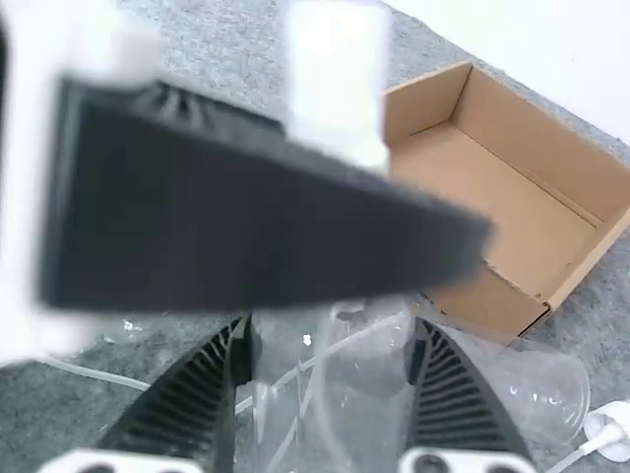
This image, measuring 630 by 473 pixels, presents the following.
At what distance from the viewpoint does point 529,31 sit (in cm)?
42.9

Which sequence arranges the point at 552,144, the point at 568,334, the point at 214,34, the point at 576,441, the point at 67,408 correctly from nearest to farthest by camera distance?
the point at 67,408 < the point at 576,441 < the point at 568,334 < the point at 552,144 < the point at 214,34

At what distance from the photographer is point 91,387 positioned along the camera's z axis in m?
0.197

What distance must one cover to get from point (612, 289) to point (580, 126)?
0.199 m

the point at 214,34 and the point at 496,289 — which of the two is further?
the point at 214,34

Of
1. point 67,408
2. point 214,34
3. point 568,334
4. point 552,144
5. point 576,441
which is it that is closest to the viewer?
point 67,408

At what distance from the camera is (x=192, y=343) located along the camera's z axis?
0.217 metres

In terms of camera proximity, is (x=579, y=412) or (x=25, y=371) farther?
(x=579, y=412)

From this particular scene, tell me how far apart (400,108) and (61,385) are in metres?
0.254

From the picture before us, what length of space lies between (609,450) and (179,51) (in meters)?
0.400

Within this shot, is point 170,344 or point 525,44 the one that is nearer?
point 170,344

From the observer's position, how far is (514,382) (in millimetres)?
226

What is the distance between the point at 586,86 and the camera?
41.6 cm

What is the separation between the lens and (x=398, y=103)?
0.993 ft

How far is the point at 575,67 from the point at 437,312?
0.308 meters

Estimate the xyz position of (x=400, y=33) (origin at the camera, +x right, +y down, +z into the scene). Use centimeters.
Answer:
(8.1, -21.8, 47.7)

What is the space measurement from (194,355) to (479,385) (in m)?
0.066

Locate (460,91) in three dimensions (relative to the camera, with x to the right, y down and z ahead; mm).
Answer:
(107, -115, 352)

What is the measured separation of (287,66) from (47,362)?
29.5 centimetres

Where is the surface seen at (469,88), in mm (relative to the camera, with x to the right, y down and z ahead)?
(112, -116, 346)

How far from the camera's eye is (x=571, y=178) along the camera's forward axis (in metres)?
0.319

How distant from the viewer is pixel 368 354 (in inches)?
4.77

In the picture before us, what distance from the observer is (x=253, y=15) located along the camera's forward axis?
17.43 inches
